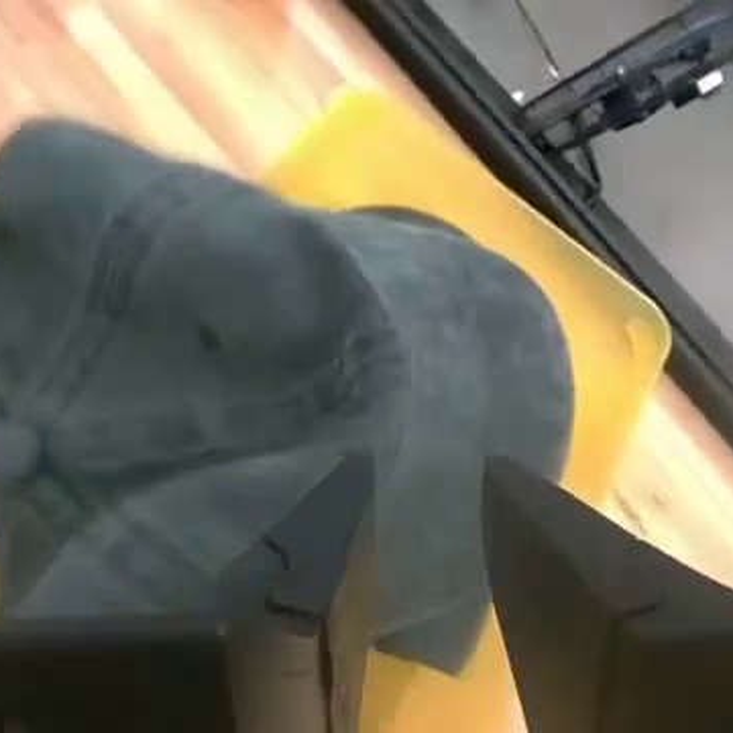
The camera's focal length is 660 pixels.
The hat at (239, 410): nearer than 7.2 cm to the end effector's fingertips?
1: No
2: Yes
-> 1
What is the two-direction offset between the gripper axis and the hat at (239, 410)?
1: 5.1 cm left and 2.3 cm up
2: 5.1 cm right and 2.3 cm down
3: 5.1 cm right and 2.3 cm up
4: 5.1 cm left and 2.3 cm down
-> 4
